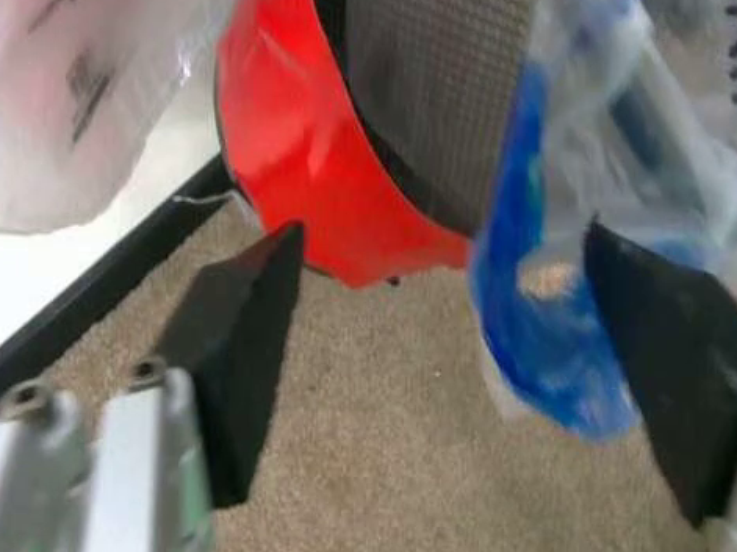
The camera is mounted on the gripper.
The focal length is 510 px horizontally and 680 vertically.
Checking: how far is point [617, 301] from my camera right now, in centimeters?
11.8
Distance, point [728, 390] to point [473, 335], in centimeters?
44.2
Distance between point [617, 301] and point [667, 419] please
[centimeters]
2.5
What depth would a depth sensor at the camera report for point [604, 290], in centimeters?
12.4
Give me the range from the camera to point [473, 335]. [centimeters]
52.0
